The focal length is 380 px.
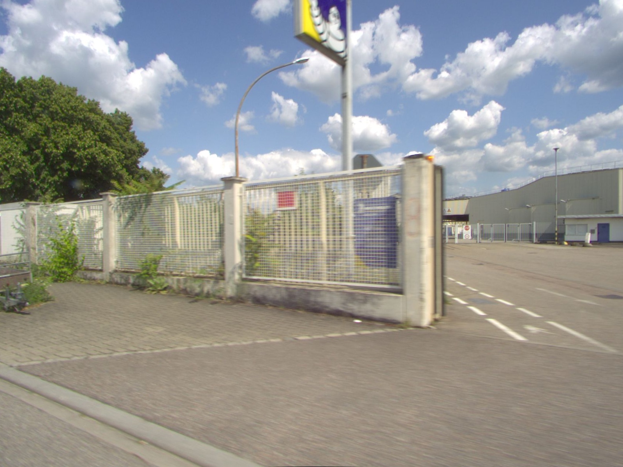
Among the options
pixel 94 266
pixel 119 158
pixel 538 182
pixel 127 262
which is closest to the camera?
pixel 127 262

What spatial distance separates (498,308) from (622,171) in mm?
56934

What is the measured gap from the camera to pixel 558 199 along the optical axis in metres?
64.6

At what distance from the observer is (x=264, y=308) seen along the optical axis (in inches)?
282

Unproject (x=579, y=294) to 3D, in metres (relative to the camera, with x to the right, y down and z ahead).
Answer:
(6.79, 1.49, 9.63)

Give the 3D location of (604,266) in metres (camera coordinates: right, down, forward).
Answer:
(12.54, 1.37, 16.29)

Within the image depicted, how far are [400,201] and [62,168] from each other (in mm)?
25592

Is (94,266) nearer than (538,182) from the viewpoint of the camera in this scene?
Yes

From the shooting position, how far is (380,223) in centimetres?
665

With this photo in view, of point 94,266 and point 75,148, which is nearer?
point 94,266

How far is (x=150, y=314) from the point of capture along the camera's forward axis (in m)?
6.85

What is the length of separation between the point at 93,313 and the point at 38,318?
84cm

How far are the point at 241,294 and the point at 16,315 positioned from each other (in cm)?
412

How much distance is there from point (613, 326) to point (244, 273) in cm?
645

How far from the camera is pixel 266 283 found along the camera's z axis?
292 inches

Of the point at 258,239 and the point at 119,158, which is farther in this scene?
the point at 119,158

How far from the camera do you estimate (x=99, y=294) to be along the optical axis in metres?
8.72

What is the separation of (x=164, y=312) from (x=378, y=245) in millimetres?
4044

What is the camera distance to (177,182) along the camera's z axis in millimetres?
9712

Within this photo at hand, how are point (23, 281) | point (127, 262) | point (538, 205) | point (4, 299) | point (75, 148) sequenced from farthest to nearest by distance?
point (538, 205) > point (75, 148) > point (127, 262) > point (23, 281) > point (4, 299)

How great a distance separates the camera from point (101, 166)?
85.4ft

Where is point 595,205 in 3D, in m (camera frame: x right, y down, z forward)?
(40.49, -3.83, 54.28)

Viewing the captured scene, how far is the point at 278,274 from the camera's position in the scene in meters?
7.71
